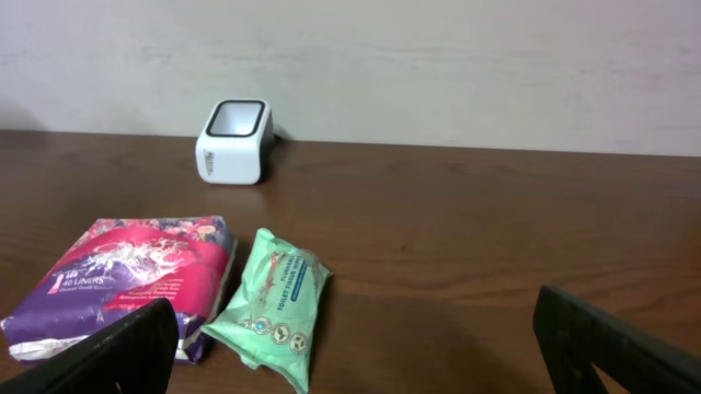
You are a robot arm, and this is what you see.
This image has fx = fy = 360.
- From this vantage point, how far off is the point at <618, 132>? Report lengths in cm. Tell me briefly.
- Roughly 53.5 centimeters.
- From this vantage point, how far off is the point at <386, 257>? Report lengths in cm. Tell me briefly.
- Roughly 35.5 centimeters.
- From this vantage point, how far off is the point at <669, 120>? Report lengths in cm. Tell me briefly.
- Roughly 51.7 centimeters.
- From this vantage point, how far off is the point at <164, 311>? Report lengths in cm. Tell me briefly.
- Roughly 9.0 centimeters.
